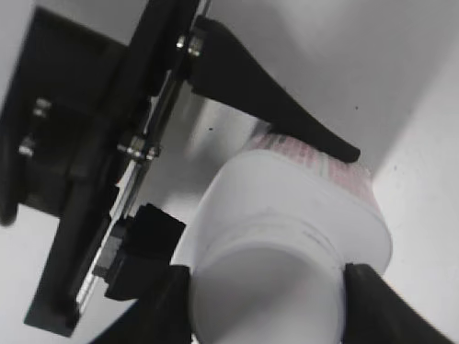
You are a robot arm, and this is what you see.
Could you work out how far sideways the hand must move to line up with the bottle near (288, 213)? 0.5 cm to the right
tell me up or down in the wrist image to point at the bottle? up
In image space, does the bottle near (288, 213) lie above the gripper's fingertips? yes
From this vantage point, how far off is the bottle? approx. 12.0 cm
